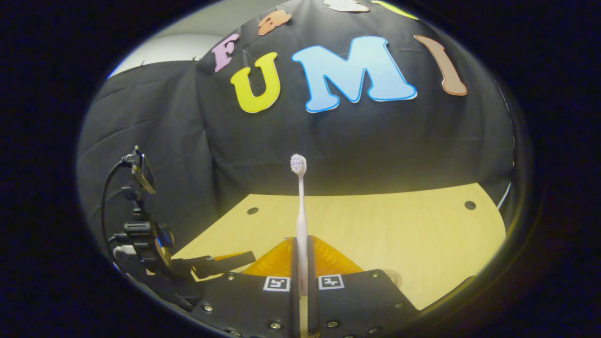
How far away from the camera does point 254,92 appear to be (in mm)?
545

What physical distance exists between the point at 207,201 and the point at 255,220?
1.571ft

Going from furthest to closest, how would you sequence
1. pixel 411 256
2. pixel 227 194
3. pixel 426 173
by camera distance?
pixel 227 194, pixel 426 173, pixel 411 256

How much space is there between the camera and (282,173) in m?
0.67

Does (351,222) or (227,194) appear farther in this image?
(227,194)

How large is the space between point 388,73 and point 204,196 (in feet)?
3.60

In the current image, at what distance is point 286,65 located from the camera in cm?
43.0

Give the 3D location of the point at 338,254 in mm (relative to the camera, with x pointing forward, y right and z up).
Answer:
(101, 30, -73)

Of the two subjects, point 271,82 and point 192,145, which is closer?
point 271,82

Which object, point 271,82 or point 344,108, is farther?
point 271,82

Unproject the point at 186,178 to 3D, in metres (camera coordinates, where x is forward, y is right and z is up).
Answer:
(0.687, -0.664, -0.031)

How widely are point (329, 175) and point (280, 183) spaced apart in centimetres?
24.5

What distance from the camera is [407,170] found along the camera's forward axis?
431 mm

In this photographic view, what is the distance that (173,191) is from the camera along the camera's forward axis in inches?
25.38

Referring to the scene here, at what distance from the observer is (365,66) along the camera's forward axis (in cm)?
32.1

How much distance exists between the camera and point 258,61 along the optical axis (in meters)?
0.47

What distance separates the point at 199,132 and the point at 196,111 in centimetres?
17.5

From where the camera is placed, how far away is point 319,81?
0.41 meters

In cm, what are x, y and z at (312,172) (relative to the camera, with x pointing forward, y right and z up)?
(61.0, 4.4, 0.2)

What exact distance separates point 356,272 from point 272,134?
60.8cm

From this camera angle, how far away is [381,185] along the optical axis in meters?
0.50

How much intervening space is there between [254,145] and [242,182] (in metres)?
0.28

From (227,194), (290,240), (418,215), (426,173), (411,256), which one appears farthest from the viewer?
(227,194)
